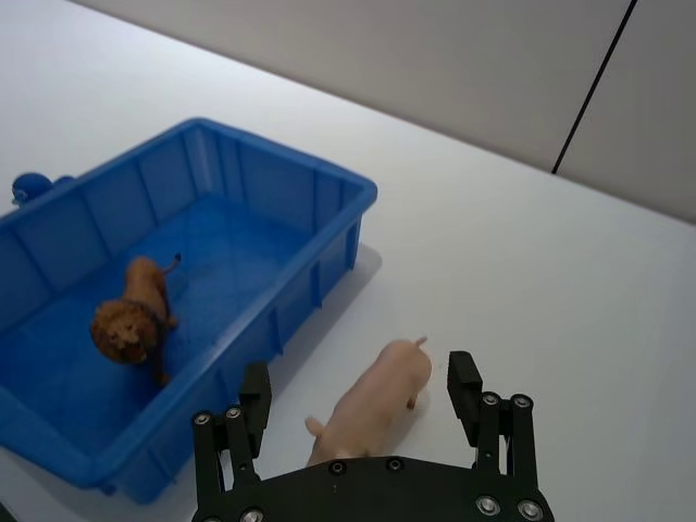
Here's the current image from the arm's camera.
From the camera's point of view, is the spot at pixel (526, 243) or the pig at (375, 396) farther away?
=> Between the pig at (375, 396) and the spot at pixel (526, 243), the greater distance from the camera belongs to the spot at pixel (526, 243).
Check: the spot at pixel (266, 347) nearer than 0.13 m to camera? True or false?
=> False
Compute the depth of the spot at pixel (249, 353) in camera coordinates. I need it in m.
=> The z-distance from the camera to the spot at pixel (249, 353) is 0.246 m.
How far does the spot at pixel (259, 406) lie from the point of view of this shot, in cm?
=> The spot at pixel (259, 406) has a depth from the camera of 15.4 cm.
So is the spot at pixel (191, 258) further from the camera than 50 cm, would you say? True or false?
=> False
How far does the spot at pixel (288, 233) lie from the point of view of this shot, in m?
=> The distance from the camera to the spot at pixel (288, 233) is 0.369 m.
